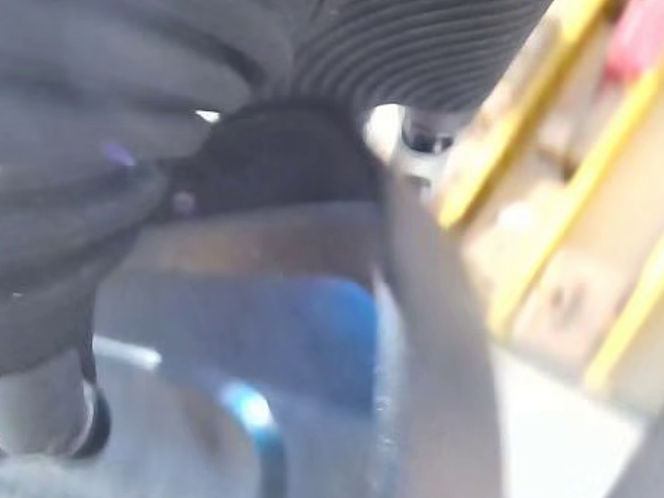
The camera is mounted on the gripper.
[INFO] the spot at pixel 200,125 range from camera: 0.074 m
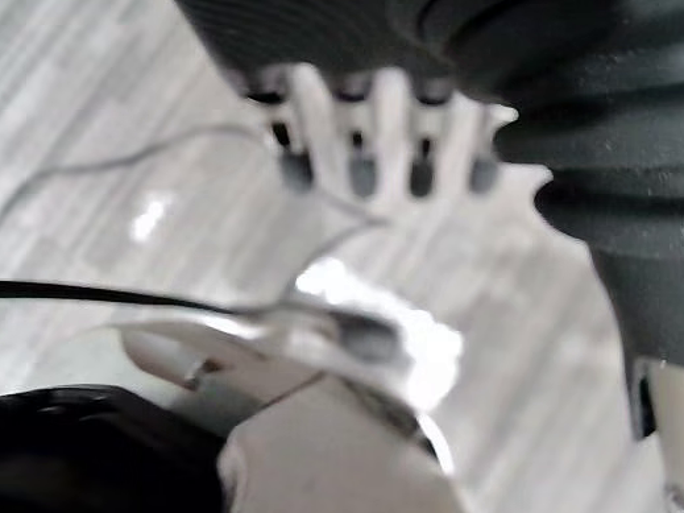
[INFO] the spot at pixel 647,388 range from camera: 0.071 m
